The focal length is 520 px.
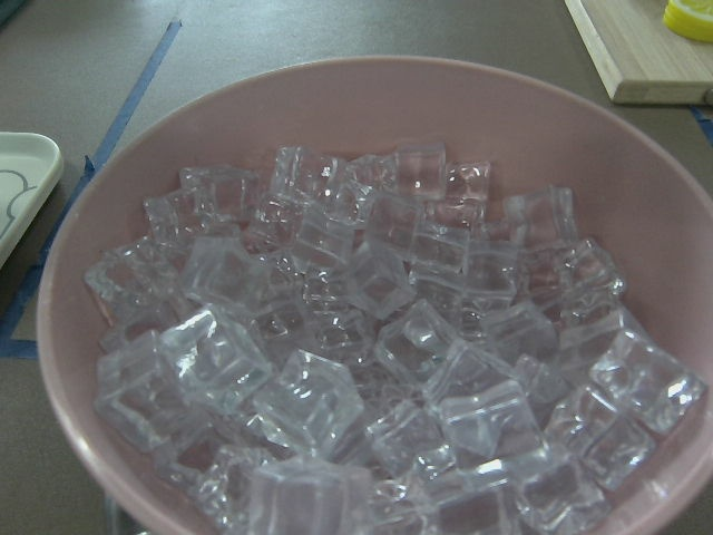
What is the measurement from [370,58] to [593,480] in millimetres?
177

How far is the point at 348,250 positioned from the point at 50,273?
0.104 metres

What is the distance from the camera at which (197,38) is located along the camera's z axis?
428 millimetres

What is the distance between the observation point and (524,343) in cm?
19.3

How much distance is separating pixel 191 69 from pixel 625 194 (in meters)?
0.333

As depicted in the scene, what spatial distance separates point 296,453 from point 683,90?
364mm

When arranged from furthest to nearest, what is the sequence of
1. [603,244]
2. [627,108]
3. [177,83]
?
[177,83]
[627,108]
[603,244]

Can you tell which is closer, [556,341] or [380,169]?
[556,341]

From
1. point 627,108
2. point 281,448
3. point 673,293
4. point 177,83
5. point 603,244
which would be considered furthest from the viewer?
point 177,83

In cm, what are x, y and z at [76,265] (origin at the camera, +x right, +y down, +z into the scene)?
(-8.7, -0.1, 16.0)

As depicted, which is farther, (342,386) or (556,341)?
(556,341)

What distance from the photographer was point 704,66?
361 mm

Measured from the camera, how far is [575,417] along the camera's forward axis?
0.501ft

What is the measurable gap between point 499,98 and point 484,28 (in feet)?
0.849

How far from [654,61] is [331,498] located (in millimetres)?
387

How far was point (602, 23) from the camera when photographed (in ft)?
1.321

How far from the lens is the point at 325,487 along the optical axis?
0.392ft

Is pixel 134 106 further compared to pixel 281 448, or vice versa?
pixel 134 106

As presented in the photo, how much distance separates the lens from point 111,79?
15.38 inches

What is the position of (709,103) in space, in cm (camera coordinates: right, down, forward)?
(24.3, -11.6, 35.6)

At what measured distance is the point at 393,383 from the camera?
0.587 ft

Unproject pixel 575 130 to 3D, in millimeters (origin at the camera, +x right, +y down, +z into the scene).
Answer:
(85, -54, 201)

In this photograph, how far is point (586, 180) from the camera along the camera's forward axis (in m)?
0.204
